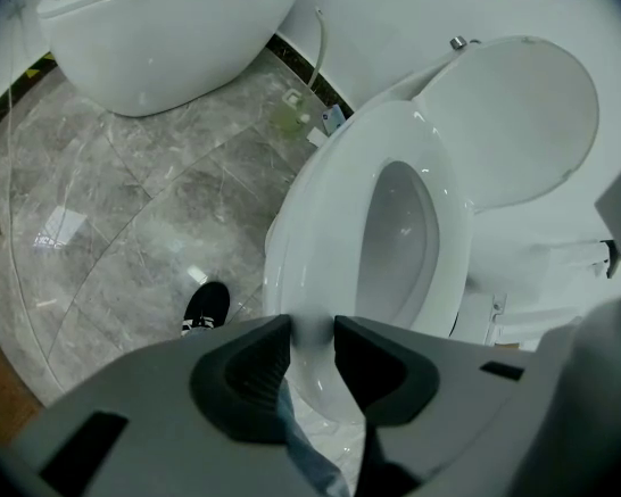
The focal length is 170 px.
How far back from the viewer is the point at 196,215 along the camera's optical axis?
1.402ft

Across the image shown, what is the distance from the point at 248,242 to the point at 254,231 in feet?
0.129

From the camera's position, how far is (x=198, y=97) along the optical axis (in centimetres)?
39.1

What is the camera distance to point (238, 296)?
48.6 centimetres

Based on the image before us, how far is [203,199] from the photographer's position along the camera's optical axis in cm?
43.5

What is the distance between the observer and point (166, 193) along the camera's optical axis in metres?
0.389

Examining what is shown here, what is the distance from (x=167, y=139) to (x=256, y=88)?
0.395 m

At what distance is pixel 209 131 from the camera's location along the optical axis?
16.97 inches

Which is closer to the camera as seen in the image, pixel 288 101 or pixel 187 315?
pixel 187 315

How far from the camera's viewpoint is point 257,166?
1.677ft

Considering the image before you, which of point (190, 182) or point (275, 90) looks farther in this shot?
point (275, 90)

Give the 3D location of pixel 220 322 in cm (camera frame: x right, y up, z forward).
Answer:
(-25.0, -20.9, 42.7)

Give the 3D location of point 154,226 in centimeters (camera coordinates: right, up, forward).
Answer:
(-44.5, 5.5, 38.3)

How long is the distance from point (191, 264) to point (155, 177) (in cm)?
27.9

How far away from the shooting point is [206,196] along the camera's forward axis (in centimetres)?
43.9

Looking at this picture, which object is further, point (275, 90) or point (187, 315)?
point (275, 90)

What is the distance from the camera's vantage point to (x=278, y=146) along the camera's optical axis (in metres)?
0.544

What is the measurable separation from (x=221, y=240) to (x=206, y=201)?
122 millimetres

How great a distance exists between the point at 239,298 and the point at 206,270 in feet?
0.422

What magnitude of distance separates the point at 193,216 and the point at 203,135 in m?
0.267

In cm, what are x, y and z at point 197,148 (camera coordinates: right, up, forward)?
(-35.1, 30.5, 41.9)
